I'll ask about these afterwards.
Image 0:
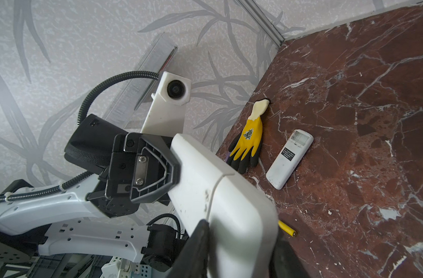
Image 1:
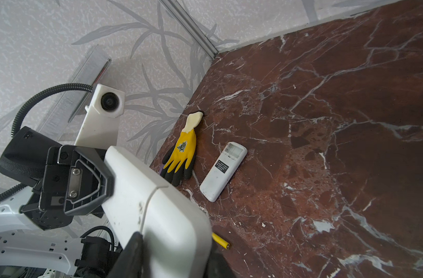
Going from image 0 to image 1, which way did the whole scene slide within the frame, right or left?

left

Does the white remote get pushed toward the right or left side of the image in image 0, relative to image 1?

right

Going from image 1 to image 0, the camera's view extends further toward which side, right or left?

left

